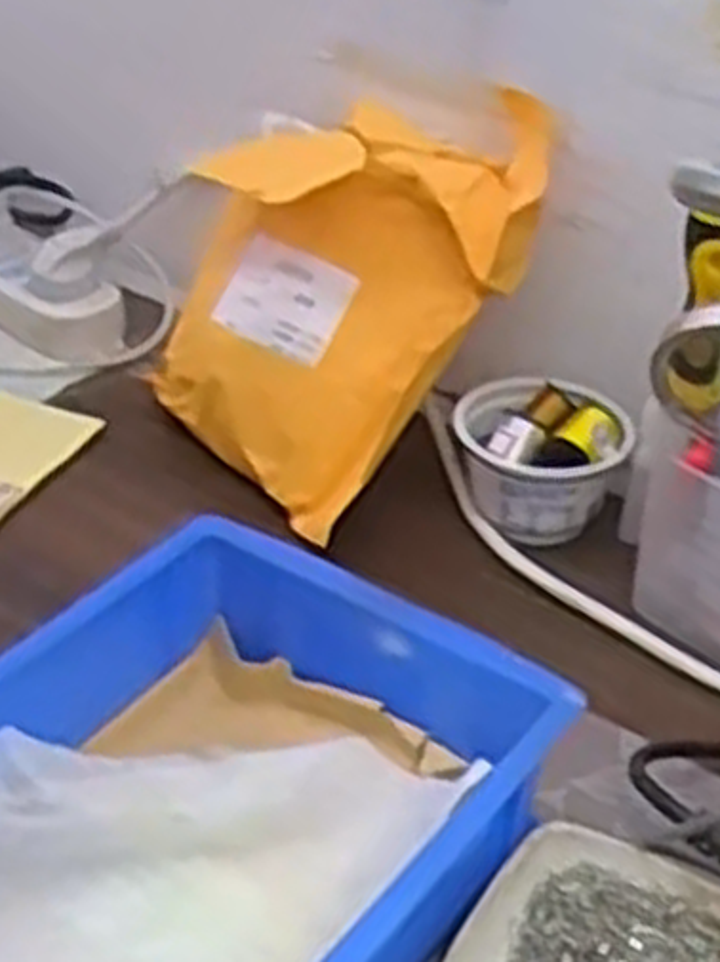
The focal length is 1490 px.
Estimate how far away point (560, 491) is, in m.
0.695
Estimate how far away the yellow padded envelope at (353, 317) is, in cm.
72.0
